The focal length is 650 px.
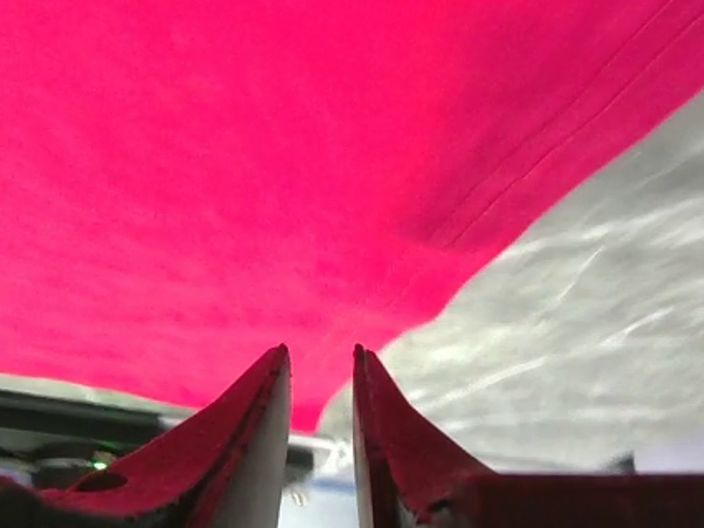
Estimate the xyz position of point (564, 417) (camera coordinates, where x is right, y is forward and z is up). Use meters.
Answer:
(0.094, 0.288, -0.068)

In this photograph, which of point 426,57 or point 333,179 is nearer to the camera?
point 426,57

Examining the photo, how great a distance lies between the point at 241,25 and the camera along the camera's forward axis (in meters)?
0.115

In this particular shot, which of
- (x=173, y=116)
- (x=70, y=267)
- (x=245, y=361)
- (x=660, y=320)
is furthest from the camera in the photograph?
(x=245, y=361)

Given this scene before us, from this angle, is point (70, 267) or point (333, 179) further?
point (70, 267)

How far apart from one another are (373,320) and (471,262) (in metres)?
0.043

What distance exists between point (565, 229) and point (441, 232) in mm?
32

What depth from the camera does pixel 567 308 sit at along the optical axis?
0.666 ft

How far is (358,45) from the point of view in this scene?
11.9 centimetres

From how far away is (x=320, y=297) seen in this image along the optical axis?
0.642 feet

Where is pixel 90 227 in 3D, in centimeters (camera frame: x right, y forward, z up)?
(-6.7, 16.5, 0.9)

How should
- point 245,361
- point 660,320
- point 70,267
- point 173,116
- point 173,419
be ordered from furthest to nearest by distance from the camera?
1. point 173,419
2. point 245,361
3. point 660,320
4. point 70,267
5. point 173,116

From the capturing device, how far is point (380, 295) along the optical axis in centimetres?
19.6

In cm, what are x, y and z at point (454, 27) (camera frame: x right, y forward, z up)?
(1.8, 11.6, 4.2)

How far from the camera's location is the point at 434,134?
138mm

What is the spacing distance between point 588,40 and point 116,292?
0.473 feet

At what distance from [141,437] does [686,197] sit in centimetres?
24.2

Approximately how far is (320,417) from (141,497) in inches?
8.90

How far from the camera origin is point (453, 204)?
15.8 cm

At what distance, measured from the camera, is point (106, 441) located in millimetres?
282

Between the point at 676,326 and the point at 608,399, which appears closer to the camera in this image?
the point at 676,326

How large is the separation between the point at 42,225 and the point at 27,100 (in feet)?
0.148

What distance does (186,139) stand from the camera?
139 mm
